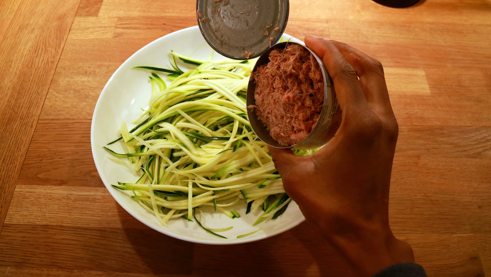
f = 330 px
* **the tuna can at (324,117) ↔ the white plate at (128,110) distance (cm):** 26.2
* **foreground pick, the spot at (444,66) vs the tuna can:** tuna can
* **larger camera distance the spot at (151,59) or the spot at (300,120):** spot at (151,59)
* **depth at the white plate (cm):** 41.3
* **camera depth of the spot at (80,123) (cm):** 43.4
